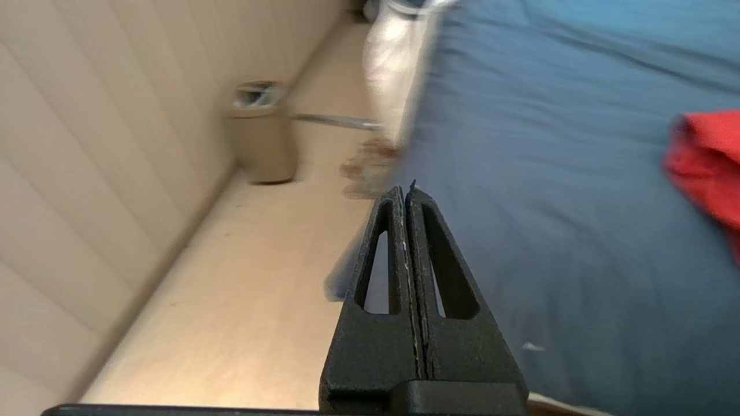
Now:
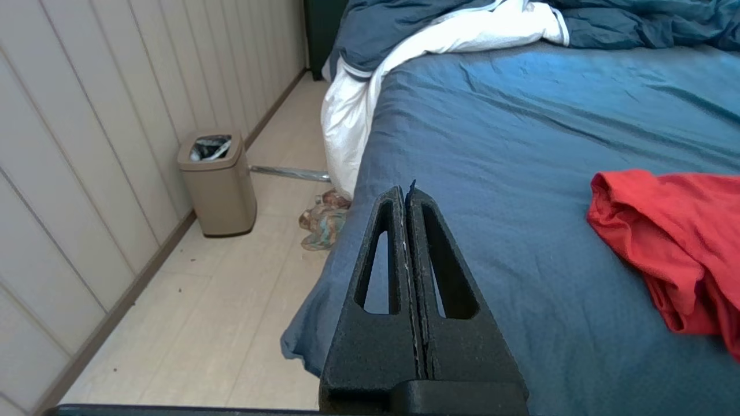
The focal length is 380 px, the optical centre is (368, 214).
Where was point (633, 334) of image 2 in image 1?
[706, 293]
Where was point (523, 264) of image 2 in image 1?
[583, 215]
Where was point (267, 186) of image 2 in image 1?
[310, 134]
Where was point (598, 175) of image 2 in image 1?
[679, 117]
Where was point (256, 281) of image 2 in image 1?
[299, 228]
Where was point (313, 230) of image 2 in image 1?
[355, 178]
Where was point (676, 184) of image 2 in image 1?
out of view
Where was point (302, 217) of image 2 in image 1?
[343, 166]
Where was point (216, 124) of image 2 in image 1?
[258, 70]
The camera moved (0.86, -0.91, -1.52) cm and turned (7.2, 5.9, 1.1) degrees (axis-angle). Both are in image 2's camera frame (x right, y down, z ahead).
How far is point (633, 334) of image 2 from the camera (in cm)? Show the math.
Match in image 1: (706, 293)
Lens distortion: small
With the camera's turn undone = (706, 293) rotated by (-7.2, -5.9, -1.1) degrees = (653, 330)
Shift in x = 653 - 633 = 20 px
Pixels from centre = 653 - 368 = 285 px
Depth = (focal length * move right - pixels from centre * move ahead) / shift = (380 * 0.86 - 285 * (-1.52)) / 20 = (326.8 - (-433.2)) / 20 = 760 / 20 = 38.0 cm
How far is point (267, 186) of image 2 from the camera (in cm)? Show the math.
Match in image 1: (310, 134)
Lens distortion: small
With the camera's turn undone = (310, 134) rotated by (-7.2, -5.9, -1.1) degrees = (269, 183)
Shift in y = 183 - 186 = -3 px, too small to triangulate
Depth by eye ≈ 155.6 cm
